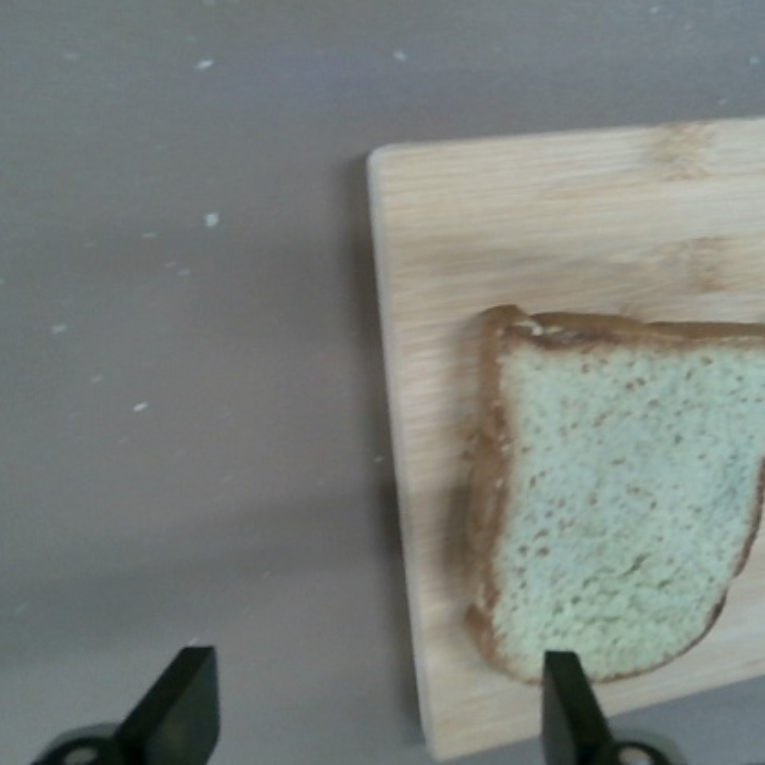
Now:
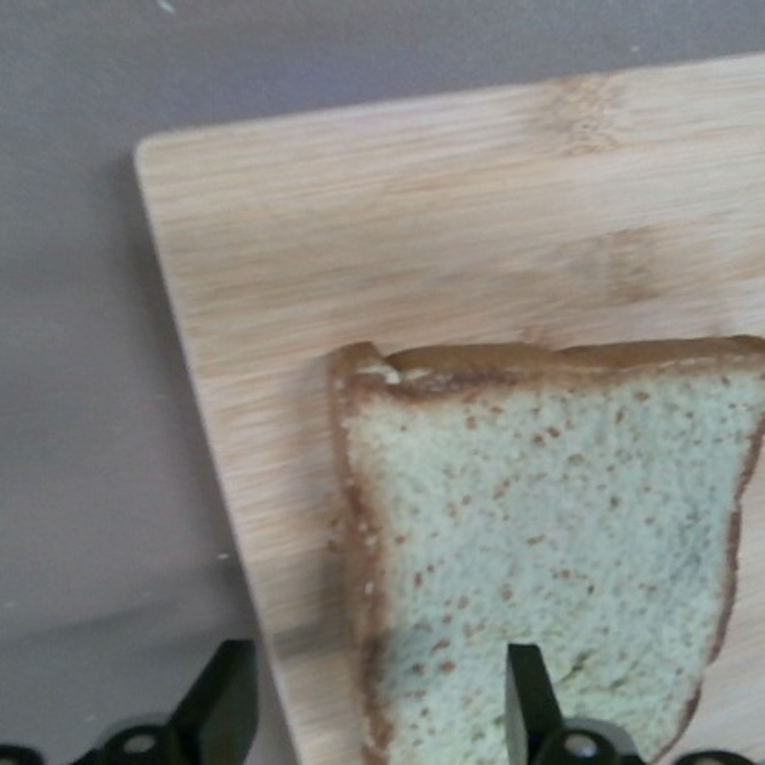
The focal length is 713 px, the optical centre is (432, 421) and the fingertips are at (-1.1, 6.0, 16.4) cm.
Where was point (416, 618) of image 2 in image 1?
[527, 510]
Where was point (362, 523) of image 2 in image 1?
[501, 434]
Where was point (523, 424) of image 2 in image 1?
[620, 373]
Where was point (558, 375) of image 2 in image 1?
[649, 339]
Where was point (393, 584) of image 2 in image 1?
[515, 483]
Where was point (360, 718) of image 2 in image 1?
[474, 586]
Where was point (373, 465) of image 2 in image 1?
[514, 392]
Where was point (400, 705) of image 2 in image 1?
[507, 576]
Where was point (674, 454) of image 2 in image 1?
[725, 407]
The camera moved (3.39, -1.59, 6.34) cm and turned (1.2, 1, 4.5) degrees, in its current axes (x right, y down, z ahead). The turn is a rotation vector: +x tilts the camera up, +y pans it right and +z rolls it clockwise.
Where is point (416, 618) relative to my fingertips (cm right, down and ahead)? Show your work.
In image 1: (527, 510)
Lens distortion: small
With the camera's turn undone = (527, 510) rotated by (-1.2, -1, -4.5) degrees = (522, 518)
Shift in x = 522 - 416 = 106 px
Pixels from centre = 522 - 432 = 90 px
Depth = (focal length * move right - pixels from centre * move ahead) / shift = (713 * 3.39 - 90 * 6.34) / 106 = (2417.07 - 570.6) / 106 = 1846.47 / 106 = 17.4 cm
Right of the camera = (x - centre x) * depth / focal length = (416 - 432) * 17.4 / 713 = -0.4 cm
Down from the camera = (y - centre y) * depth / focal length = (618 - 421) * 17.4 / 713 = 4.8 cm
From the fingertips = (right, down, depth) - fingertips = (-0.4, 4.8, 17.4) - (-1.1, 6.0, 16.4) = (0.7, -1.2, 1.0) cm
Would closing now pinch that exact spot? maybe
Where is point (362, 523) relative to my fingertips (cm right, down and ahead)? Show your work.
In image 1: (501, 434)
Lens distortion: small
With the camera's turn undone = (501, 434) rotated by (-1.2, -1, -4.5) degrees = (490, 444)
Shift in x = 490 - 362 = 128 px
Pixels from centre = 490 - 432 = 58 px
Depth = (focal length * move right - pixels from centre * move ahead) / shift = (713 * 3.39 - 58 * 6.34) / 128 = (2417.07 - 367.72) / 128 = 2049.35 / 128 = 16.0 cm
Right of the camera = (x - centre x) * depth / focal length = (362 - 432) * 16.0 / 713 = -1.6 cm
Down from the camera = (y - centre y) * depth / focal length = (523 - 421) * 16.0 / 713 = 2.3 cm
From the fingertips = (right, down, depth) - fingertips = (-1.6, 2.3, 16.0) - (-1.1, 6.0, 16.4) = (-0.5, -3.7, -0.4) cm
Would closing now pinch that exact spot? no
